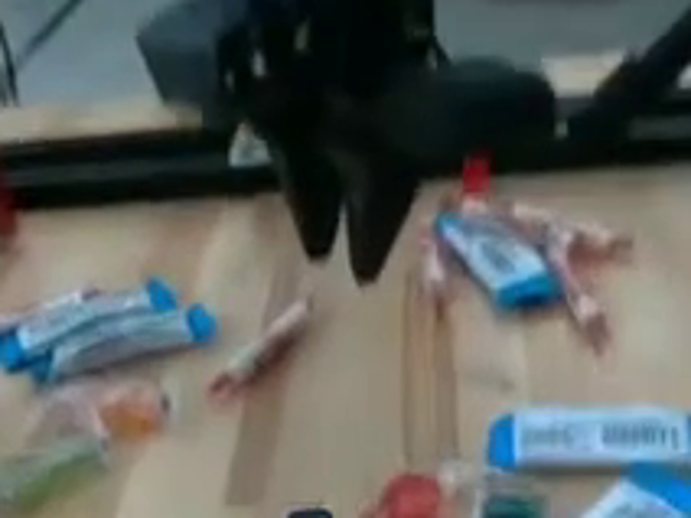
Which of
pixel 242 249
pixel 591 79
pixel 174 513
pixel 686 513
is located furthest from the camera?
pixel 591 79

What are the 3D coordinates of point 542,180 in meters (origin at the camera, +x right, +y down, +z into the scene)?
(0.118, -0.046, 0.647)

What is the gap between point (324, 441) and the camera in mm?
460

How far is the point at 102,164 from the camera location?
0.70m

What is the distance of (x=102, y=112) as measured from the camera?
80.0cm

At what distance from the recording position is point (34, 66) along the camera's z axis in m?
3.41

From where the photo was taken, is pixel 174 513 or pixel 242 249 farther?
pixel 242 249

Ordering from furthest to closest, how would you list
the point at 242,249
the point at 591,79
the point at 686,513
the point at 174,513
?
1. the point at 591,79
2. the point at 242,249
3. the point at 174,513
4. the point at 686,513

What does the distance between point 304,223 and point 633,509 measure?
0.19 metres

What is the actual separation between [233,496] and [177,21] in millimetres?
191

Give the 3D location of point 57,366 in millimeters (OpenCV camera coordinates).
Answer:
(-143, 54, 516)

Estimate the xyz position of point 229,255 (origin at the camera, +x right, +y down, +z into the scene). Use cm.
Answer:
(-6.7, -0.1, 61.2)

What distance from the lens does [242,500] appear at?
1.425 ft

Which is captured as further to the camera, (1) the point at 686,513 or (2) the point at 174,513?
(2) the point at 174,513

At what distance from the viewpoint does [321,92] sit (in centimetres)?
41.3

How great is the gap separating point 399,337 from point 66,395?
16.4 centimetres

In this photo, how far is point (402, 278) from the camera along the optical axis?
1.869 feet

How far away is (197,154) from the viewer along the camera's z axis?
705 millimetres

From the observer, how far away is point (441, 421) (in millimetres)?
463

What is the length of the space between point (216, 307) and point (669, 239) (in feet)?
0.80

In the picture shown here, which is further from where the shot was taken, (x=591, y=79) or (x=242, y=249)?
(x=591, y=79)

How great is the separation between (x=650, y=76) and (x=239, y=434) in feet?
1.08

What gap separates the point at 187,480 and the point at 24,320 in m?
0.16
